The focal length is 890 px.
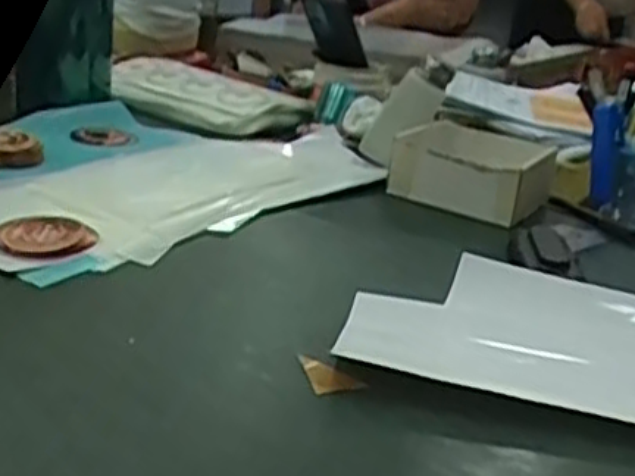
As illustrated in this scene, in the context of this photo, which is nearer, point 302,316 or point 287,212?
point 302,316

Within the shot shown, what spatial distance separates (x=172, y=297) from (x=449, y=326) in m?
0.194

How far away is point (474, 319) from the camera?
63.3 centimetres

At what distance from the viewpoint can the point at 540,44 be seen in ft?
5.258

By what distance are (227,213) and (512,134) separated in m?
0.357

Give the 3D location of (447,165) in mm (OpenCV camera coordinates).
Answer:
(123, -69, 834)

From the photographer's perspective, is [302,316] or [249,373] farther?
[302,316]

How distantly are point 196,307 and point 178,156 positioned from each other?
1.062ft

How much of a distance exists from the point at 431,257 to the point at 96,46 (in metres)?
0.511

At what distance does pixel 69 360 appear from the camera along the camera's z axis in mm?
524

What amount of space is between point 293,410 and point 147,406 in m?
0.081

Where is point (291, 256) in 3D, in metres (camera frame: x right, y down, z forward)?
(-0.020, 0.014, 0.699)

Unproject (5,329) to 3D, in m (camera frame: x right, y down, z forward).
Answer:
(-0.191, 0.056, 0.548)

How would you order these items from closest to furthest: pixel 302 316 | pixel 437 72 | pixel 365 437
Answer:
1. pixel 365 437
2. pixel 302 316
3. pixel 437 72

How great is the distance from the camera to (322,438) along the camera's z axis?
482 mm

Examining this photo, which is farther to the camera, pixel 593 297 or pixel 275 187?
pixel 275 187

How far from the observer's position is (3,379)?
499 millimetres

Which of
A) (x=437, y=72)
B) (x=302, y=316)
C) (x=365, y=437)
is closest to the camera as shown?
(x=365, y=437)

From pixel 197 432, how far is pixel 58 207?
30.9cm

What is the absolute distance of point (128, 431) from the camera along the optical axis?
0.470m

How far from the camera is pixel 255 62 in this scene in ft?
3.762

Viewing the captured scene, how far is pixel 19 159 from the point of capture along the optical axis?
0.846 meters

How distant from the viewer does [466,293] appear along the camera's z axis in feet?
2.119
